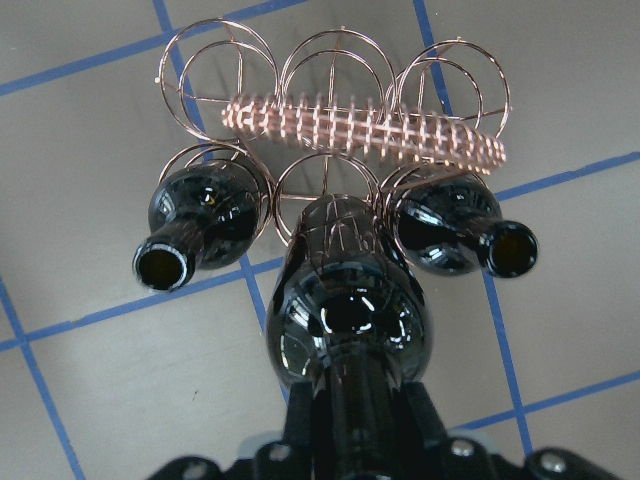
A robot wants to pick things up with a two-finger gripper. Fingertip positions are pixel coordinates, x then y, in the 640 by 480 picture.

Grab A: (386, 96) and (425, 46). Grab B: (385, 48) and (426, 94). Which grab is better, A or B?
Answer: B

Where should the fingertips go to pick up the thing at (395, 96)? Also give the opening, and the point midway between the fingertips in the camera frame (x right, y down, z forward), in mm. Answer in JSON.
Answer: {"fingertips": [[399, 57], [421, 88]], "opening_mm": 37, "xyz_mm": [86, -162, 450]}

